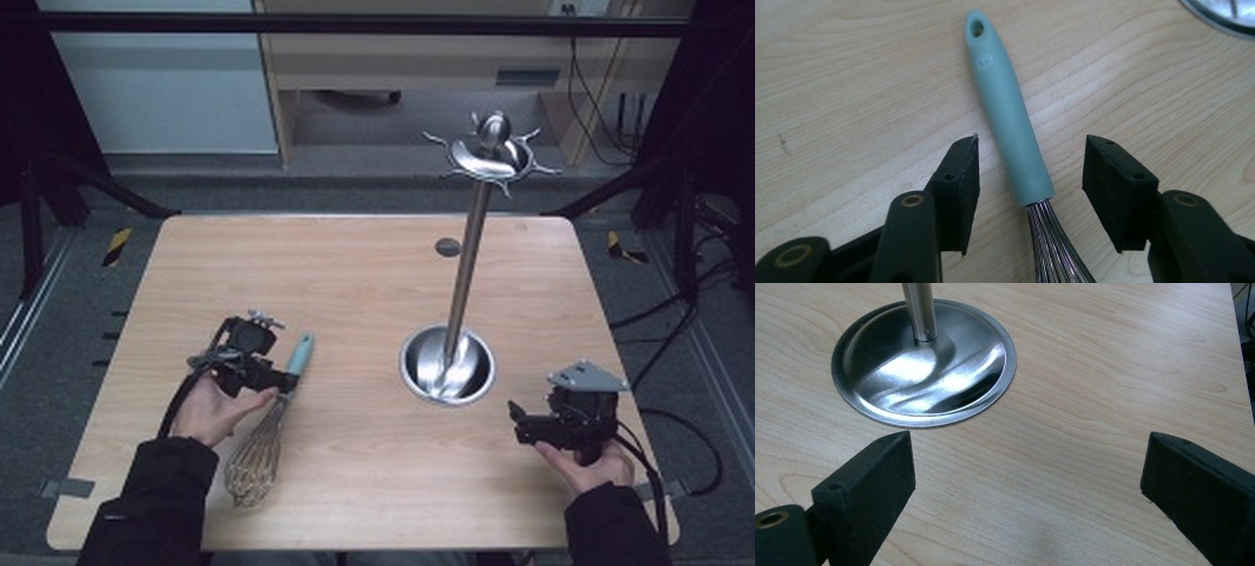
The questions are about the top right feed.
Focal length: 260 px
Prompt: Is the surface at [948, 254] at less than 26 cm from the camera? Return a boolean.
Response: true

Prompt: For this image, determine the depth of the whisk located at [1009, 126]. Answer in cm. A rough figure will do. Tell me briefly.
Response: Roughly 14 cm.

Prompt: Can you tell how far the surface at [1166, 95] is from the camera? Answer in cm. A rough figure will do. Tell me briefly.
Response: Maybe 17 cm.

